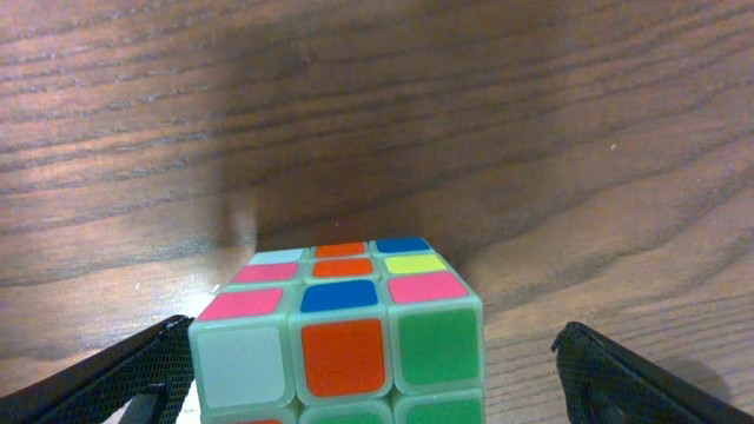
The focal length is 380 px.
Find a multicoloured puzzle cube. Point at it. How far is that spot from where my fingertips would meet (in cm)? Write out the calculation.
Where the fingertips would meet: at (372, 350), depth: about 9.5 cm
Multicoloured puzzle cube: at (336, 337), depth: about 7.2 cm
Ahead = object depth - fingertip depth = 7.2 - 9.5 = -2.3 cm
Right of the fingertips: about -0.7 cm
Down from the fingertips: about -1.1 cm
Distance = sqrt(ahead^2 + right^2 + down^2) = sqrt((-2.3)^2 + (-0.7)^2 + (-1.1)^2) = 2.6 cm
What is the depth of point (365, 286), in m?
0.085
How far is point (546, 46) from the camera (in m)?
0.123
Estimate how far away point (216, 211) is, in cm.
12.3
